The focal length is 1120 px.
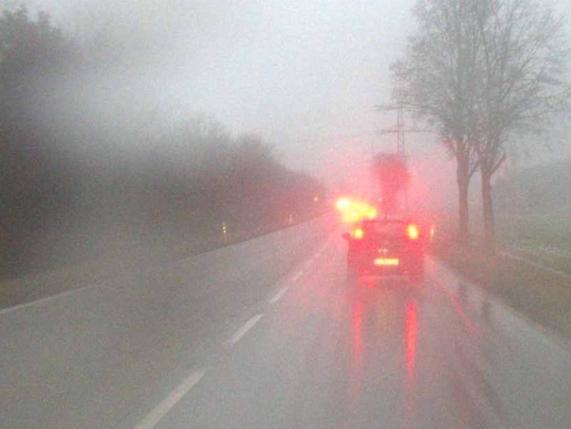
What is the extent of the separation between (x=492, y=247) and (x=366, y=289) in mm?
21202

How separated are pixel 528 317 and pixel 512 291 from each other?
517 cm

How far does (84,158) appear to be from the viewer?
45683 millimetres

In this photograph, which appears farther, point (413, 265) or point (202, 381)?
point (413, 265)

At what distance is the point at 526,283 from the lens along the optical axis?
22.4 m

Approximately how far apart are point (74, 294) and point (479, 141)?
25.4 metres

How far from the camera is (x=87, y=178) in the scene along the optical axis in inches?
1809

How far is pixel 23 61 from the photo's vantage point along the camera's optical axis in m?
32.8

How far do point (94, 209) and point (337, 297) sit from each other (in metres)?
24.0

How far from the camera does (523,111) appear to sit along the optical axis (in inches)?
1716

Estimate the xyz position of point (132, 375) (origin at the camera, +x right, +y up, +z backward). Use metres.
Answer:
(-1.44, -1.45, -10.80)

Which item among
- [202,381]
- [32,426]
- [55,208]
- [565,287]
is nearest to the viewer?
[32,426]

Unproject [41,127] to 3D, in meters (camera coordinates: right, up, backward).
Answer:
(-7.52, 2.57, -35.61)

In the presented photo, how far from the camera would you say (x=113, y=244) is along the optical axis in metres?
46.2

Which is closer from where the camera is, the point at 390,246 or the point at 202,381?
the point at 202,381

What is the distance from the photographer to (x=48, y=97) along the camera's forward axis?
1542 inches

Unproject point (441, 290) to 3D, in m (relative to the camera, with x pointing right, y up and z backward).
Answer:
(3.19, -1.46, -22.68)

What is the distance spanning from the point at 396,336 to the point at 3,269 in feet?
41.9

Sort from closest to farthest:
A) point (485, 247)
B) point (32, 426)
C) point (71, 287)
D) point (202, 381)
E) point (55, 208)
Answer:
point (32, 426) → point (202, 381) → point (71, 287) → point (55, 208) → point (485, 247)

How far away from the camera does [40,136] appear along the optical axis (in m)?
36.1

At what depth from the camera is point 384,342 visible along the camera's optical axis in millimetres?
22854

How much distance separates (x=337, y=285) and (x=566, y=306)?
6.79m

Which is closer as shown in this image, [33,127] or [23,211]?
[23,211]
